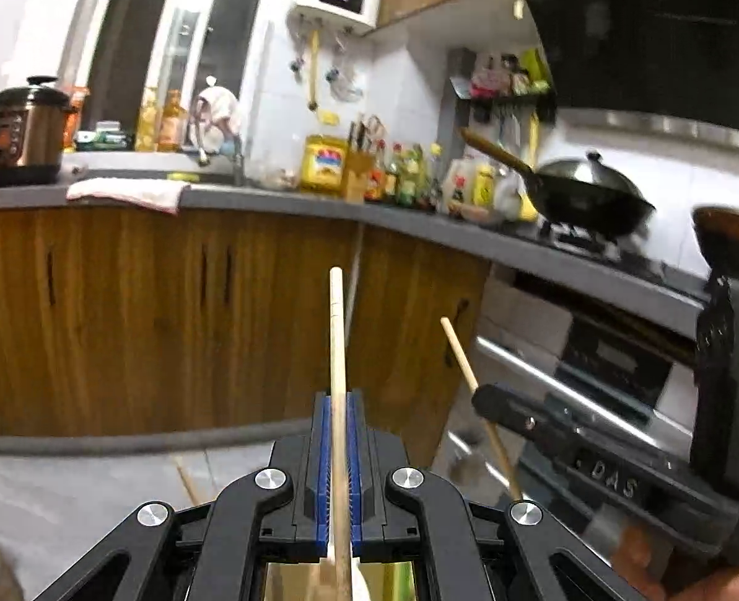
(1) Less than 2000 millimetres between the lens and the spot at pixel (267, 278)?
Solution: yep
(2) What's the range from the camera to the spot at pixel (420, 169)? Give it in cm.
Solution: The depth is 136.9 centimetres.
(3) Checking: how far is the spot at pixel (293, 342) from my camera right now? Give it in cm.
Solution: 109.9 centimetres, roughly.
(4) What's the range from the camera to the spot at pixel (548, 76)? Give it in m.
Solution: 0.986 metres.
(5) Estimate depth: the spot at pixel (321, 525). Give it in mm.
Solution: About 69 millimetres.
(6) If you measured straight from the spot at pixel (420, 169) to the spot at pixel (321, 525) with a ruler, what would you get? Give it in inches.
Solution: Close to 56.0 inches.
